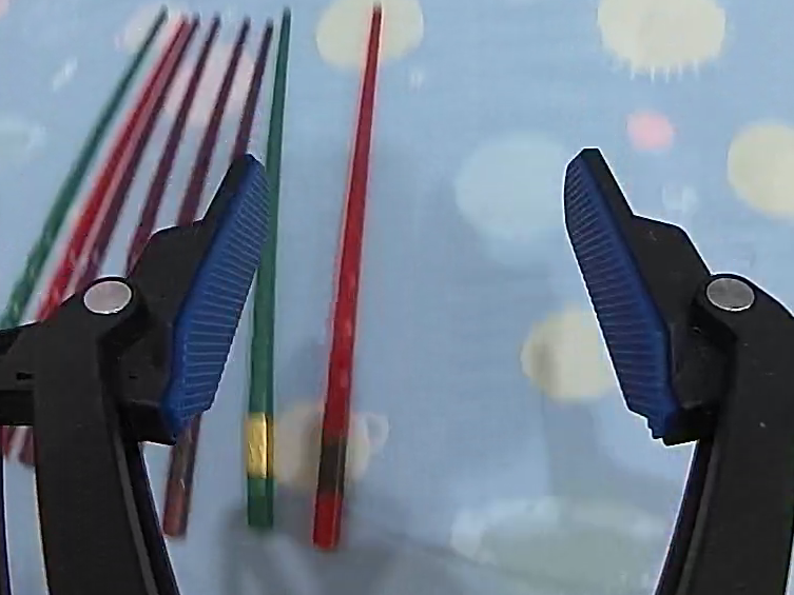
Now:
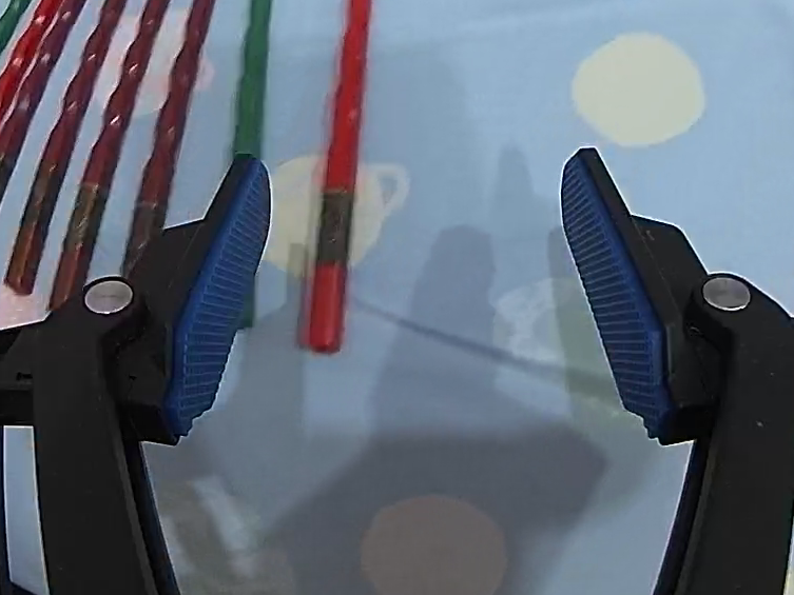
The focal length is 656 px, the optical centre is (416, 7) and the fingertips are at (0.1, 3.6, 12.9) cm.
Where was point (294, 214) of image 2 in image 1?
[301, 448]
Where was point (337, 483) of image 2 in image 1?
out of view
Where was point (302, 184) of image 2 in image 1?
[304, 425]
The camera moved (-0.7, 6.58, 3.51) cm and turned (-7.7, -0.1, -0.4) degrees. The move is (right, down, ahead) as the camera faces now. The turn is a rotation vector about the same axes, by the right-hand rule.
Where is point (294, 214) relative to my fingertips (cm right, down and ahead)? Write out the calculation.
Match in image 1: (301, 448)
Lens distortion: too large to triangulate
Estimated depth ≈ 15.8 cm
Right of the camera ≈ -3.1 cm
Down from the camera ≈ 5.2 cm
From the fingertips = (right, down, depth) - fingertips = (-3.1, 5.2, 15.8) - (0.1, 3.6, 12.9) = (-3.2, 1.6, 2.9) cm
If I closed now, would that point be between the fingertips? no
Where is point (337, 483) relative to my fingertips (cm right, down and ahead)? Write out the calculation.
Match in image 1: out of view, so can't triangulate
Estimated depth ≈ 11.3 cm
Right of the camera ≈ -1.7 cm
Down from the camera ≈ 10.3 cm
From the fingertips = (right, down, depth) - fingertips = (-1.7, 10.3, 11.3) - (0.1, 3.6, 12.9) = (-1.8, 6.7, -1.6) cm
If I closed now, would that point be between the fingertips? no
